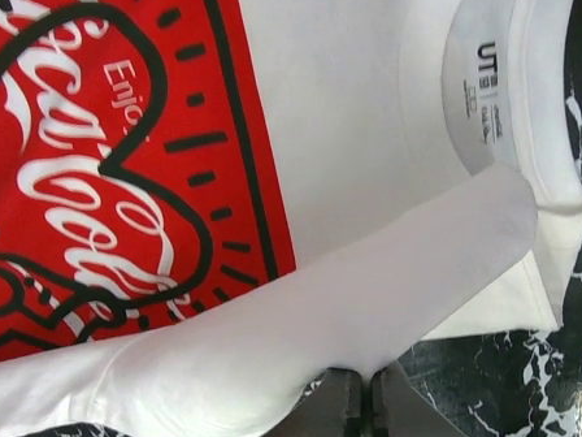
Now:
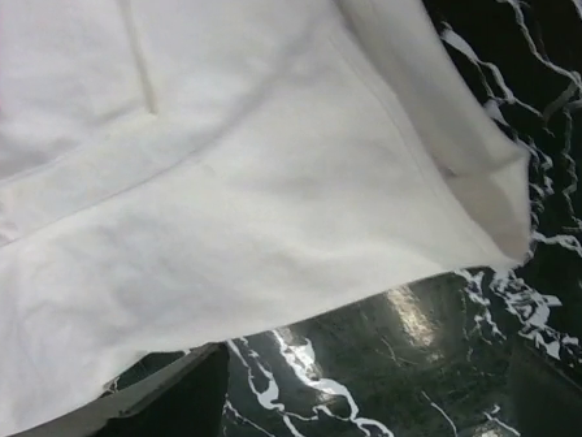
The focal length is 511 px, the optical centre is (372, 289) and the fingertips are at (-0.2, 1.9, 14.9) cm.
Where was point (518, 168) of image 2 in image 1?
out of view
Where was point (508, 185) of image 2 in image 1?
[571, 228]
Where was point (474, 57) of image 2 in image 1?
[580, 123]
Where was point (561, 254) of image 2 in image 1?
[579, 287]
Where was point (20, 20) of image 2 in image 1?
out of view
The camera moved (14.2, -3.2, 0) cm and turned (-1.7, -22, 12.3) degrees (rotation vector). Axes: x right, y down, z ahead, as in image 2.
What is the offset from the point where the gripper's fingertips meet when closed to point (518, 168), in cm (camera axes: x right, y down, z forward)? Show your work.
Match in image 1: out of view, so can't triangulate
Estimated depth ≈ 22.4 cm
Right of the camera = (x - centre x) × depth / focal length = (518 - 372) × 22.4 / 511 = 6.4 cm
Down from the camera = (y - centre y) × depth / focal length = (168 - 289) × 22.4 / 511 = -5.3 cm
From the fingertips = (right, down, depth) - fingertips = (6.4, -5.3, 22.4) - (-0.2, 1.9, 14.9) = (6.6, -7.2, 7.5) cm
If I closed now, would that point be between the fingertips? no
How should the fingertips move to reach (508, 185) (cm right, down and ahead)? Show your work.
Match in image 1: (571, 228)
Lens distortion: small
Corrected for the turn = (571, 228) rotated by (1.7, 22, -12.3) degrees = (826, 116)
Shift in x = 826 - 508 = 318 px
Pixels from centre = 826 - 372 = 454 px
Depth = (focal length × move right - pixels from centre × move ahead) / shift = (511 × 14.2 - 454 × 0) / 318 = (7256.2 - 0) / 318 = 7256.2 / 318 = 22.8 cm
Right of the camera = (x - centre x) × depth / focal length = (508 - 372) × 22.8 / 511 = 6.1 cm
Down from the camera = (y - centre y) × depth / focal length = (185 - 289) × 22.8 / 511 = -4.6 cm
From the fingertips = (right, down, depth) - fingertips = (6.1, -4.6, 22.8) - (-0.2, 1.9, 14.9) = (6.3, -6.5, 7.9) cm
If I closed now, would that point be between the fingertips? no
